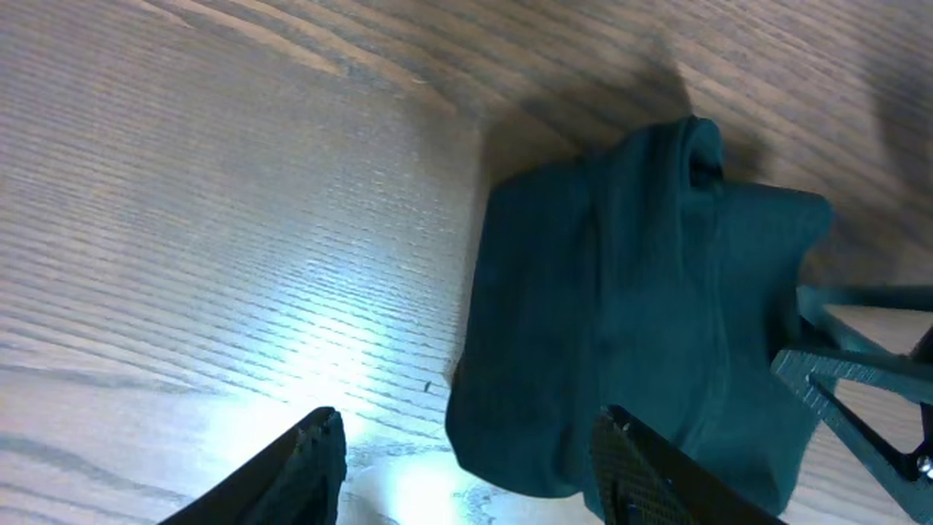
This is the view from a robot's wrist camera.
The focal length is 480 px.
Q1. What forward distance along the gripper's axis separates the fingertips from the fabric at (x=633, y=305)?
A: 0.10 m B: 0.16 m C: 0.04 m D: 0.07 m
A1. A

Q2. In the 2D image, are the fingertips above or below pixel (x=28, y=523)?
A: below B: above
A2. B

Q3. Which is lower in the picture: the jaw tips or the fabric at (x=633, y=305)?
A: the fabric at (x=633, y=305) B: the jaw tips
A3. B

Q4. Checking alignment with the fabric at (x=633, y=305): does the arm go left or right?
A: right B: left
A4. A

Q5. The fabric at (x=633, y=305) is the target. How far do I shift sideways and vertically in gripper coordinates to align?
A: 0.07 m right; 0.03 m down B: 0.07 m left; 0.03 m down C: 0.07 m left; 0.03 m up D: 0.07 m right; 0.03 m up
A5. A

